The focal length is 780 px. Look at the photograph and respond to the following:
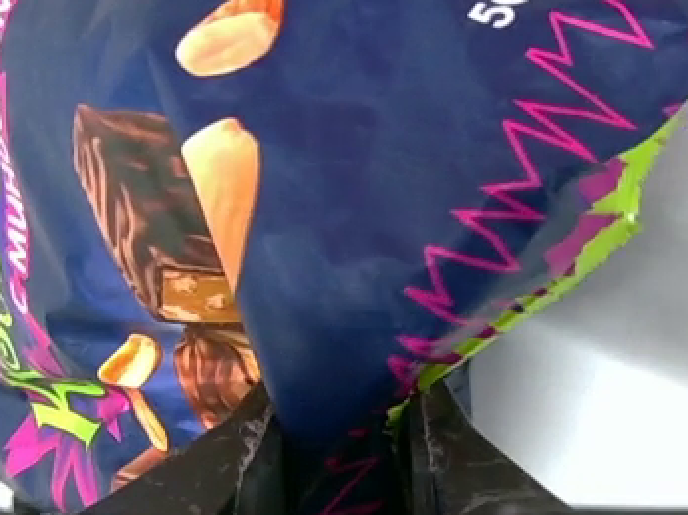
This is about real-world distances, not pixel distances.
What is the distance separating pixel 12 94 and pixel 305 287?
0.081m

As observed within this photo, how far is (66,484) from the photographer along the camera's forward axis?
192 millimetres

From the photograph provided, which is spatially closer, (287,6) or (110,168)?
(287,6)

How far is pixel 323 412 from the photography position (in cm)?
11.9

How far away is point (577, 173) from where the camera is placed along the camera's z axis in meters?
0.110

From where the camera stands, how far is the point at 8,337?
0.615 feet

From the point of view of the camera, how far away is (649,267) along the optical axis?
151 millimetres

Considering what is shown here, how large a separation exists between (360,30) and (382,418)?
0.058 metres

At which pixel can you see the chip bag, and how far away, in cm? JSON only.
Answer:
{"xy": [344, 152], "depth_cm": 11.7}

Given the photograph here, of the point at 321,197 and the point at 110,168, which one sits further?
the point at 110,168

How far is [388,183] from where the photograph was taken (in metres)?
0.114

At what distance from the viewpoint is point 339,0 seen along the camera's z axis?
11.8cm

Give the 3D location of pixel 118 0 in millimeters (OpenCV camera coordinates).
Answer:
(-38, -43, 136)

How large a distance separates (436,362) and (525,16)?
5.2 centimetres

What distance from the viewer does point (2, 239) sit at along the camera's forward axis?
0.180 m

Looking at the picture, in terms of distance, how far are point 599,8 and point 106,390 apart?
0.126 m

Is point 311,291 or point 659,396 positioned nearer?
point 311,291

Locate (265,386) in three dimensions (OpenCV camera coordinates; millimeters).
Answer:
(-13, 21, 128)
